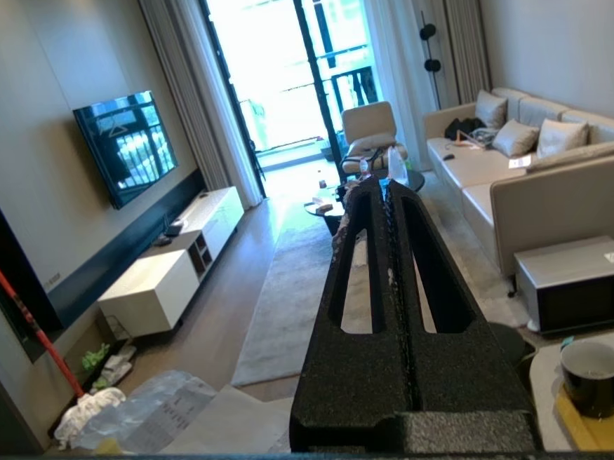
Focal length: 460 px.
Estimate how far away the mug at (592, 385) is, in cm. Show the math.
True size: about 11.9 cm
Opposite edges: (592, 341), (592, 417)
Apparent size = 417 - 341 = 76 px
Distance from the camera = focal length * true size / apparent size = 460 * 11.9 / 76 = 72.0 cm
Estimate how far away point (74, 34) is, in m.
3.22
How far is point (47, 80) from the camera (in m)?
2.87
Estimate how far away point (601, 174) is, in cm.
219.6
